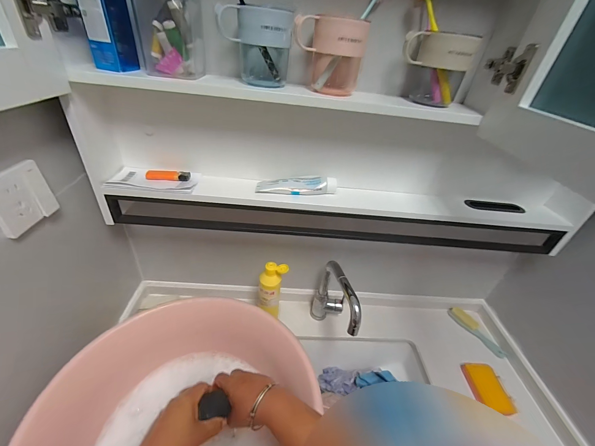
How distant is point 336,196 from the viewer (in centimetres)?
56.9

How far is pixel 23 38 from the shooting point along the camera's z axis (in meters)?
0.325

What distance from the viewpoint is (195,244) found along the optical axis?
85.8 cm

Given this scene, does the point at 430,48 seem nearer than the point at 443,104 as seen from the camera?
Yes

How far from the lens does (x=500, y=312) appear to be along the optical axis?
739mm

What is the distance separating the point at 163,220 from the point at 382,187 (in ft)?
1.735

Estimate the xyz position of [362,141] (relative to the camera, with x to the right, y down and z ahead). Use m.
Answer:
(0.164, -0.207, 0.682)

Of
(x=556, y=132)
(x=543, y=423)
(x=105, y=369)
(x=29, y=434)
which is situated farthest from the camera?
(x=543, y=423)

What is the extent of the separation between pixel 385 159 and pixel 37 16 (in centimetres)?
64.1

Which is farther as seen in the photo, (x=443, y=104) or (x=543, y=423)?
(x=543, y=423)

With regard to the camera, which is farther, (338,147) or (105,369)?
(338,147)

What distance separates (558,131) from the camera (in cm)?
31.4

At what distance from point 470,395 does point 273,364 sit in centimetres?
48.7

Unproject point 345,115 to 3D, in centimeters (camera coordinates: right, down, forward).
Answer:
(12.1, -26.8, 67.3)

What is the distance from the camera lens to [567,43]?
13.30 inches

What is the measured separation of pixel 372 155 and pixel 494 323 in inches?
23.06

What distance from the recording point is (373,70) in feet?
1.688

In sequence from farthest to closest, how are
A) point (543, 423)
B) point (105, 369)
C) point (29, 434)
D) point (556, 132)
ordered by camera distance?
point (543, 423) → point (105, 369) → point (29, 434) → point (556, 132)

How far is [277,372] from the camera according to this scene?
55.0 cm

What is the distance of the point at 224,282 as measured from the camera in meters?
0.885

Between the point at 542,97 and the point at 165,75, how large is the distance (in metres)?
0.552

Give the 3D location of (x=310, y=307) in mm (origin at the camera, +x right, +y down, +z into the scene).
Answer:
(40, 247, 794)

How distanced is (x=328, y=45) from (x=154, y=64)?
271 mm
